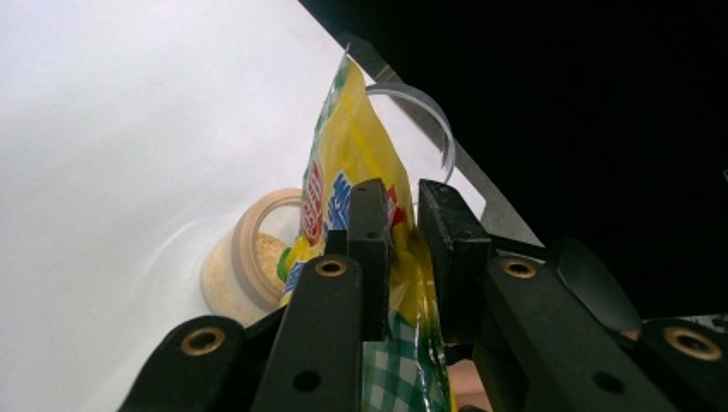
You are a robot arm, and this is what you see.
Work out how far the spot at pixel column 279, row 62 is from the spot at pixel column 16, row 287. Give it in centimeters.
28.8
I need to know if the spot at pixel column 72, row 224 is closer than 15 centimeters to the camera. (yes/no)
no
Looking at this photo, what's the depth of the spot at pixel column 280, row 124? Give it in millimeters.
365
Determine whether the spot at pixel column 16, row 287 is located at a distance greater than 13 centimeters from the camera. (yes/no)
yes
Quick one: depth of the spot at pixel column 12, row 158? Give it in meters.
0.236
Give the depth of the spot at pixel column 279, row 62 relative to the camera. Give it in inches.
15.4
